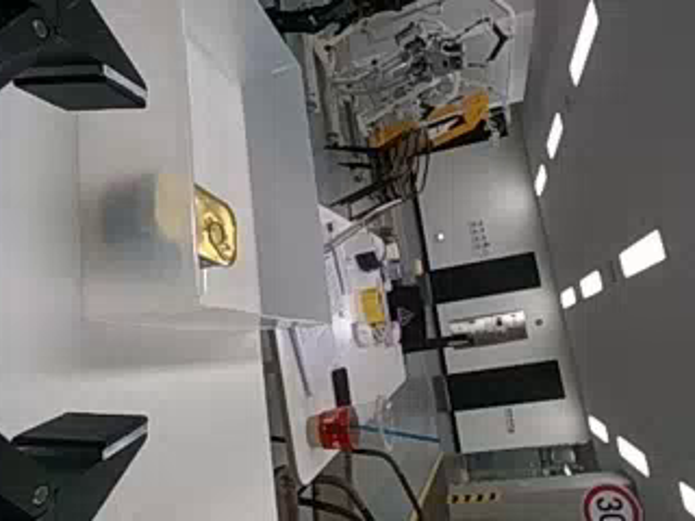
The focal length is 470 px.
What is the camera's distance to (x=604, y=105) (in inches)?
183.06

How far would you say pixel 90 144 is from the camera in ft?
1.09

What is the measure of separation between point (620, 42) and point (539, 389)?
5215 millimetres

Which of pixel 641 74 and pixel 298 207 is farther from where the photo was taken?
pixel 641 74

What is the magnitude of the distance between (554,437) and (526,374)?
104.2cm

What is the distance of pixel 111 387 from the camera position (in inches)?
12.77

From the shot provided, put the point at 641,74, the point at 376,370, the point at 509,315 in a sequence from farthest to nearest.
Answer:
the point at 509,315 → the point at 641,74 → the point at 376,370

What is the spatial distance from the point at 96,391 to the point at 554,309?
7951mm

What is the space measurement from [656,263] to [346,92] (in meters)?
3.26

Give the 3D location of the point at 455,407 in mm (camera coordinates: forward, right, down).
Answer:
(7706, 1774, 2418)

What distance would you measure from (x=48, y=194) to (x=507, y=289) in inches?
309.73

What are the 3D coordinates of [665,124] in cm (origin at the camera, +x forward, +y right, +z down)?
(361.1, 252.1, -107.7)

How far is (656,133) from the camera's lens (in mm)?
3748

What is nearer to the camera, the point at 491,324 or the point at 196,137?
the point at 196,137

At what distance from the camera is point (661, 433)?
445.1 centimetres

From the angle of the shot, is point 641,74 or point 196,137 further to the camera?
point 641,74

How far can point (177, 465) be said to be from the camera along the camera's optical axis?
1.228 ft

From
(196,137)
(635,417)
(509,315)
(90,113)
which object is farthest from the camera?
(509,315)

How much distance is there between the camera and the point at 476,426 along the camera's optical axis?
7.59 meters

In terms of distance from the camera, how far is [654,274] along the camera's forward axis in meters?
4.13

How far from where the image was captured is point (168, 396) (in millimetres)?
380

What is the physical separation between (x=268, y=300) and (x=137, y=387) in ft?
0.73

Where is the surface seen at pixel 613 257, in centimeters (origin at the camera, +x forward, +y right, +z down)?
(499.8, 289.2, -3.5)
